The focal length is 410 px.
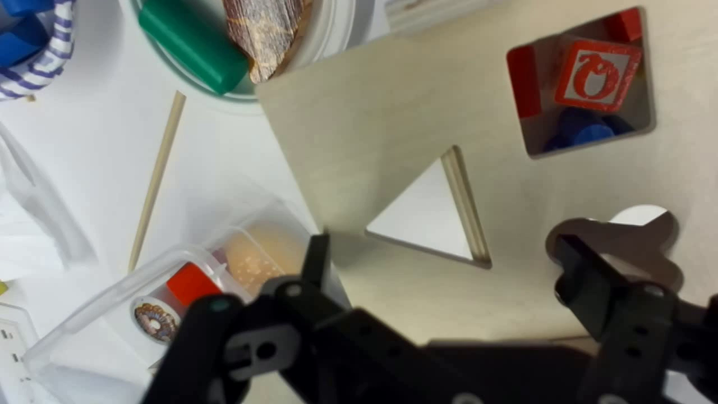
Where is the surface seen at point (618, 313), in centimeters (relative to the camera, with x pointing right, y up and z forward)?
(6.2, -2.7, 10.0)

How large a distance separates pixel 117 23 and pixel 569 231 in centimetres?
30.8

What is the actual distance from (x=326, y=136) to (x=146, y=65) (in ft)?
0.704

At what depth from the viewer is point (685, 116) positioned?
0.412ft

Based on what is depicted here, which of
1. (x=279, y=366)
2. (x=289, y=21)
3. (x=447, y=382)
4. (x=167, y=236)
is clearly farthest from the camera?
(x=167, y=236)

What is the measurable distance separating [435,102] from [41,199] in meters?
0.392

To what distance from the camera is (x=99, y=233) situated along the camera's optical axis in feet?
1.244

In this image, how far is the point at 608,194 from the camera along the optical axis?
0.464ft

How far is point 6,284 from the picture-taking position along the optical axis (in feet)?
1.474

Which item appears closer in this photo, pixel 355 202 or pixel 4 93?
pixel 355 202

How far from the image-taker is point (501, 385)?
8.4 cm

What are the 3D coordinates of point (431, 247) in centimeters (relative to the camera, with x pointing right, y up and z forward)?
(5.1, -3.3, 30.7)

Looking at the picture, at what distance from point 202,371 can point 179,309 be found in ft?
0.886

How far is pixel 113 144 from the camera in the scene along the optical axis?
33.0 cm

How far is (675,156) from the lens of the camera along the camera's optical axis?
0.131 meters

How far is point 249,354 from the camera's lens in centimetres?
11.2

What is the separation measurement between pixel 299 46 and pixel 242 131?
3.16 inches

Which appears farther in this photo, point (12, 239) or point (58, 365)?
point (58, 365)

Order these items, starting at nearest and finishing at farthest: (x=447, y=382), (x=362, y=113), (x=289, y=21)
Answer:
(x=447, y=382) < (x=362, y=113) < (x=289, y=21)

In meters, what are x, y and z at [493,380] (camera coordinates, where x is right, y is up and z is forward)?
(0.027, -0.037, 0.085)

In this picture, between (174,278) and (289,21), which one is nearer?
(289,21)

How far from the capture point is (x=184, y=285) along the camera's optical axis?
1.052ft

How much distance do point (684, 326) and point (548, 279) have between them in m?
0.052
